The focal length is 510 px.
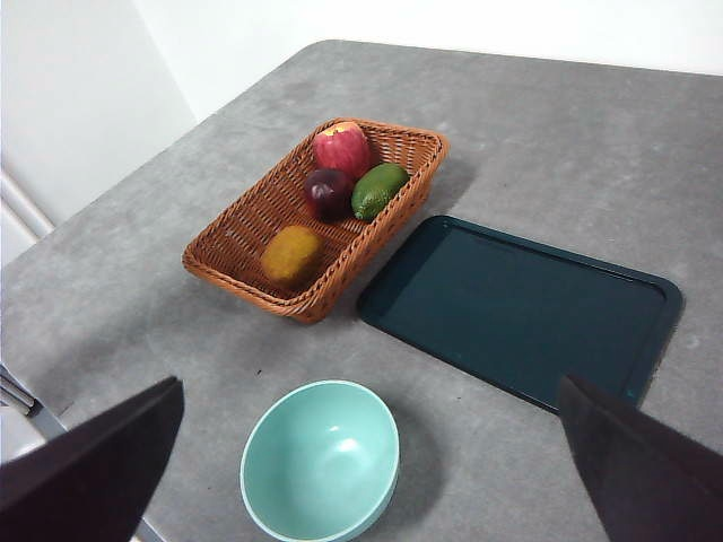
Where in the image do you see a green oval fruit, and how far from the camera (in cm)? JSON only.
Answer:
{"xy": [380, 190], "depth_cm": 56.4}

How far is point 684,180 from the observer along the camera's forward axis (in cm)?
54.3

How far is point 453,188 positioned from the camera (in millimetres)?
623

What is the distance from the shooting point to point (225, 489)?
17.04 inches

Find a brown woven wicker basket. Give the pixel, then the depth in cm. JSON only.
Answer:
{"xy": [244, 237], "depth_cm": 60.5}

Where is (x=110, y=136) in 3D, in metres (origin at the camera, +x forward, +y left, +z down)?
(1.417, 0.721, -0.369)

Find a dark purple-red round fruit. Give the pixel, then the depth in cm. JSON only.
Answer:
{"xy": [328, 192], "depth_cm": 57.8}

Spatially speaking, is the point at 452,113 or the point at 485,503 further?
the point at 452,113

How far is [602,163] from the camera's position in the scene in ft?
1.938

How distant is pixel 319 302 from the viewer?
0.483m

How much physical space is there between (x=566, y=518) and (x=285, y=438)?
0.703 ft

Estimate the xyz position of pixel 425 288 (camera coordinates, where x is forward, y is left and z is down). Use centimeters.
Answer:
(52.3, -5.6, 2.0)

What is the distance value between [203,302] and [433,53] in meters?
0.582

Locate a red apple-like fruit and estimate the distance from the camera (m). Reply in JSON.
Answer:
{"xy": [342, 147], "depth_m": 0.609}

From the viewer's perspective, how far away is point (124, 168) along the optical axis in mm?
1485

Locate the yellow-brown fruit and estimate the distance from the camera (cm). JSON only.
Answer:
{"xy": [292, 254], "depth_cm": 53.1}

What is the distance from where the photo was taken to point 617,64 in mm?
725

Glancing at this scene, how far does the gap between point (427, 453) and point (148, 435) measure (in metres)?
0.338

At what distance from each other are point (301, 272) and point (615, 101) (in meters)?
0.469

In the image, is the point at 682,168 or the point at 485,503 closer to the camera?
the point at 485,503

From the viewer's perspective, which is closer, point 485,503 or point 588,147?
point 485,503

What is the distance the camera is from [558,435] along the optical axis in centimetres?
39.5
